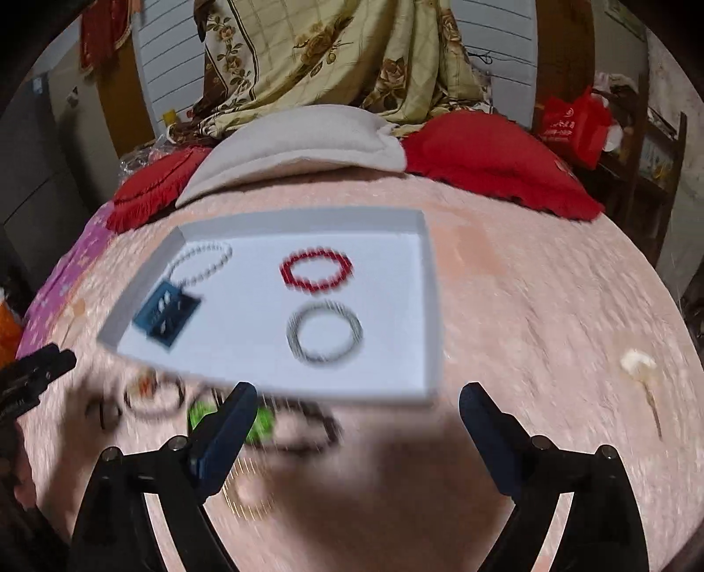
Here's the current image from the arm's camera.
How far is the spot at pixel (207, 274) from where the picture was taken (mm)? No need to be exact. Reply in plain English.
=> 282 mm from the camera.
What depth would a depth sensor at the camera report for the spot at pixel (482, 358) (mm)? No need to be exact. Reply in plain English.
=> About 189 mm.
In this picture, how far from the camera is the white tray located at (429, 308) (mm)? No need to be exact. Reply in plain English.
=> 212 mm or so.
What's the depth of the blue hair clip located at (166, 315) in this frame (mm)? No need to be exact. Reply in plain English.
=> Roughly 224 mm.
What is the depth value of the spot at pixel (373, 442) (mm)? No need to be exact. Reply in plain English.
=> Close to 159 mm.
